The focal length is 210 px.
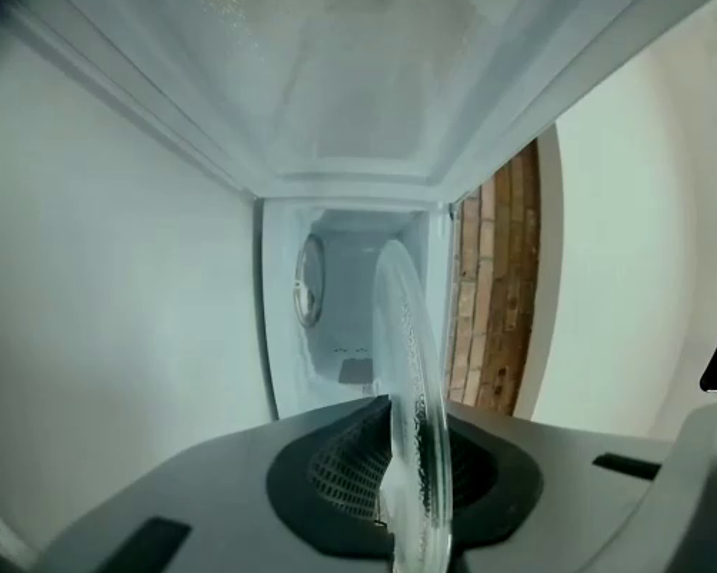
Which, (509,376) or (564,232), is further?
(509,376)

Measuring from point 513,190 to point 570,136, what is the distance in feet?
0.91

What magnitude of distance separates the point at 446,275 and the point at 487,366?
57.6 centimetres

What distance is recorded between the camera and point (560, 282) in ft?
1.50

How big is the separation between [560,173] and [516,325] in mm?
500

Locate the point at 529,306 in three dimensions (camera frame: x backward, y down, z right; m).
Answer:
(-0.562, 0.065, 0.542)

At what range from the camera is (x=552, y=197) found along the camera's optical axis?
45.4cm

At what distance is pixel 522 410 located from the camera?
51.5 centimetres

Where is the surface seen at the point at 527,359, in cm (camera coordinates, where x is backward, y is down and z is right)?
(-53.1, 23.2, 52.1)

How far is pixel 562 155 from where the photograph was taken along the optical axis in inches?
16.25

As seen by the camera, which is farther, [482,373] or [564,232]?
[482,373]

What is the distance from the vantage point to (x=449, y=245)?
242 millimetres

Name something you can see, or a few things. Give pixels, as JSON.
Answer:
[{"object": "plate", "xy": [413, 409]}]

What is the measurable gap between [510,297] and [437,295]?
0.52 meters

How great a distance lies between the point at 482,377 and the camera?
629 millimetres

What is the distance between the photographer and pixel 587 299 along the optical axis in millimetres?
461

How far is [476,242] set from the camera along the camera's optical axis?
22.65 inches
